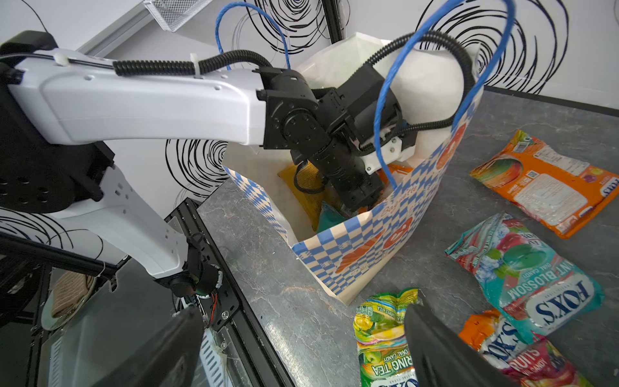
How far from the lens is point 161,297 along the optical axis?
540 millimetres

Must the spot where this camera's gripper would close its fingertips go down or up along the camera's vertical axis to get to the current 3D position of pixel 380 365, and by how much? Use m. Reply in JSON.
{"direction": "down", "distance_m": 0.172}

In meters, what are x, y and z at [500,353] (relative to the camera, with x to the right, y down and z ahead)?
(0.245, 0.188, 0.267)

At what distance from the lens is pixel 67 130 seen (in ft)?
0.570

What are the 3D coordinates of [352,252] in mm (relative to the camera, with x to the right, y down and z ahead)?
(49, 55, 213)

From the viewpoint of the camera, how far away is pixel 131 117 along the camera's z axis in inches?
7.20

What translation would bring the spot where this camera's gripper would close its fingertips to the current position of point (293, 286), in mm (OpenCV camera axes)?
(-17, 129, 341)

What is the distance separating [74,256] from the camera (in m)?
0.572

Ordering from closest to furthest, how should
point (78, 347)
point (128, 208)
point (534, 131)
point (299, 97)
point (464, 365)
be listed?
1. point (464, 365)
2. point (299, 97)
3. point (128, 208)
4. point (534, 131)
5. point (78, 347)

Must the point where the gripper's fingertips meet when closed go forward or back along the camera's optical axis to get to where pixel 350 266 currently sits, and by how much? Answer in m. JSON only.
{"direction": "forward", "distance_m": 0.153}

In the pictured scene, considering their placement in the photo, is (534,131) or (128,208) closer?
(128,208)

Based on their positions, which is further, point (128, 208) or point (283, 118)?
point (128, 208)

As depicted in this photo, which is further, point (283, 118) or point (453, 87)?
point (453, 87)

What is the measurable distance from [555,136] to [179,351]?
2.086 ft

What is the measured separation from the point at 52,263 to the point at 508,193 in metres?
1.005

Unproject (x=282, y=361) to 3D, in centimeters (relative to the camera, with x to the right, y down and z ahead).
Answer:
(-3.5, 27.7, 37.7)

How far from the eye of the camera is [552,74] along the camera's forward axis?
44.7 cm

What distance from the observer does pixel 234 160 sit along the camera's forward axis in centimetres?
28.2

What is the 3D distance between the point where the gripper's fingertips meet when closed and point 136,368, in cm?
5.7

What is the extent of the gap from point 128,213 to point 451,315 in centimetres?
47.7

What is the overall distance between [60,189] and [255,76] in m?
0.202

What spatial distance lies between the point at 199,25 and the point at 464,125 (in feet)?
2.012

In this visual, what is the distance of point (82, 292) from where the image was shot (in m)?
0.628

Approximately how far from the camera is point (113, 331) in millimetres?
540

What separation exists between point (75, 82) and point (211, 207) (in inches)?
20.11

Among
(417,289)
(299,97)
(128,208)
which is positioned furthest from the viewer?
(417,289)

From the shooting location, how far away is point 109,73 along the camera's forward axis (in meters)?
0.169
